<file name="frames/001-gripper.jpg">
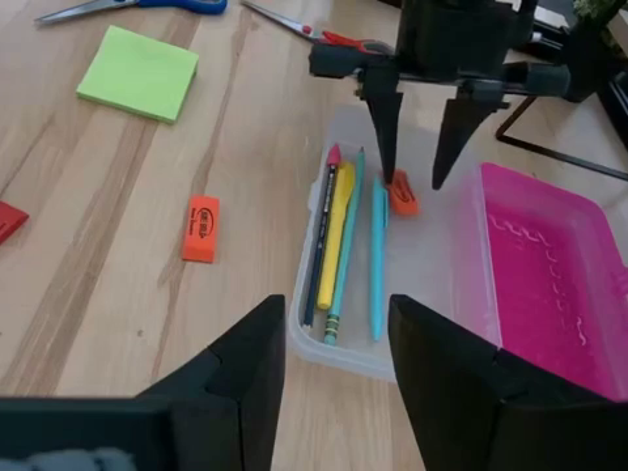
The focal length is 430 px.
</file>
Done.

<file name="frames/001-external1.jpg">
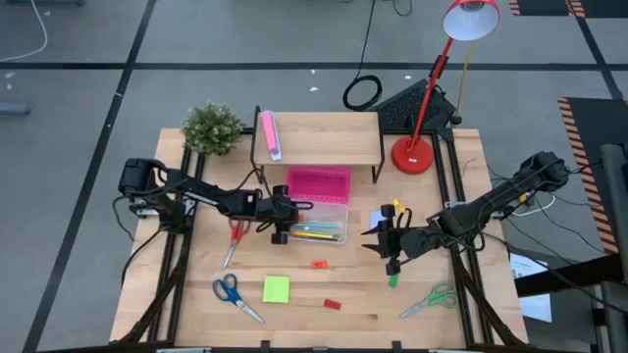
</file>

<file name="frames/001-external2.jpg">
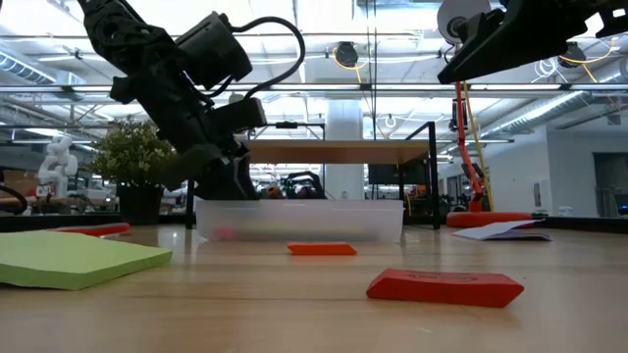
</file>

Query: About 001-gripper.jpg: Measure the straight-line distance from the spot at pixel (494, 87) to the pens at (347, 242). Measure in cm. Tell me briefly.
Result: 14.4 centimeters or so.
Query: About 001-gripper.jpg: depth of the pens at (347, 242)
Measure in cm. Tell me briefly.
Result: It's about 31.3 centimeters away.
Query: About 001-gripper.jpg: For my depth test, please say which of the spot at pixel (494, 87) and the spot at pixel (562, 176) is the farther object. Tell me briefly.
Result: That would be the spot at pixel (562, 176).
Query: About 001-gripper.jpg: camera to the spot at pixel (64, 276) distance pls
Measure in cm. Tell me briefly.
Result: That's 24.2 centimeters.
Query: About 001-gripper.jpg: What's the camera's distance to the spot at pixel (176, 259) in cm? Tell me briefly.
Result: I'd estimate 27.1 centimeters.
